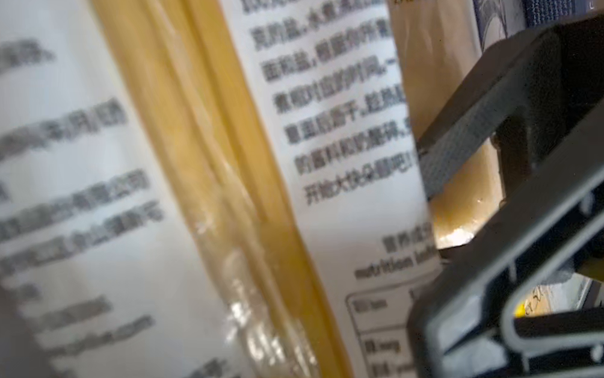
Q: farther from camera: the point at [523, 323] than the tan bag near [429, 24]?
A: no
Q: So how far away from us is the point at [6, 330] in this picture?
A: Close to 0.08 m.
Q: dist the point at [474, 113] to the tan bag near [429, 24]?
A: Roughly 0.05 m in a straight line.
